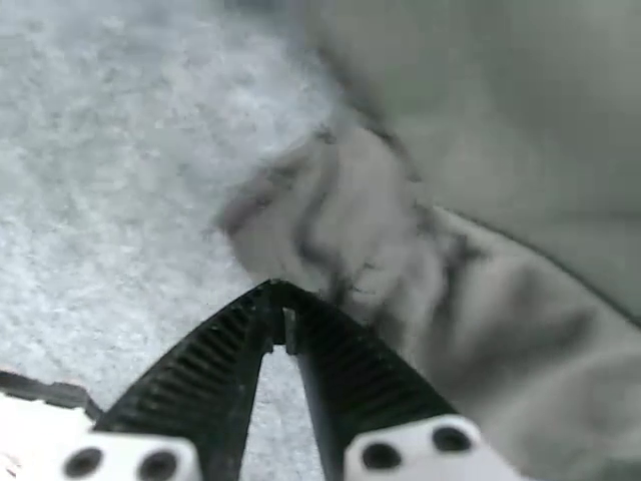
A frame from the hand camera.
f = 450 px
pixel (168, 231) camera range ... 12.3 centimeters.
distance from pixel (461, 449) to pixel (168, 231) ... 8.7 centimeters.
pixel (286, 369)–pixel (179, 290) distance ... 4.3 centimeters.
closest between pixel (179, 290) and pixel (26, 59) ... Pixel (26, 59).
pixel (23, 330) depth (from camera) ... 15.2 centimeters.
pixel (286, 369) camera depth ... 14.7 centimeters.
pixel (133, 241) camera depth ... 12.6 centimeters.
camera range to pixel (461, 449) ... 7.7 centimeters.
